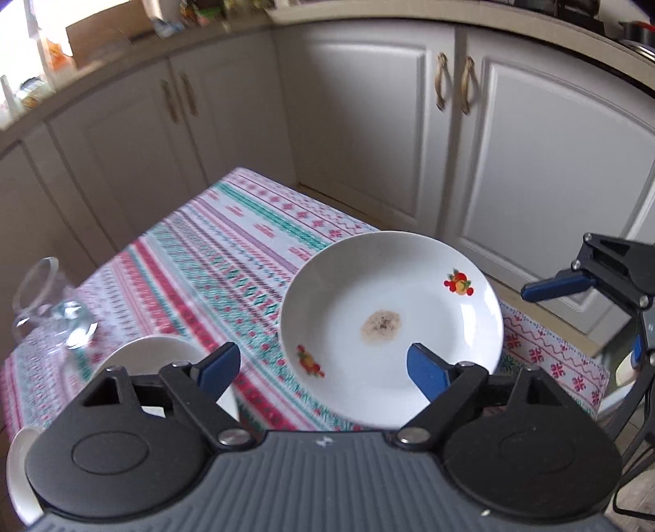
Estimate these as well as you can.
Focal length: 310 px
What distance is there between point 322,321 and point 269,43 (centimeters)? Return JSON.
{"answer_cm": 98.9}

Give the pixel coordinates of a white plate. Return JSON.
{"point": [389, 323]}

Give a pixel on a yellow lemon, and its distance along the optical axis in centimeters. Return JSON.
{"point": null, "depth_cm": null}

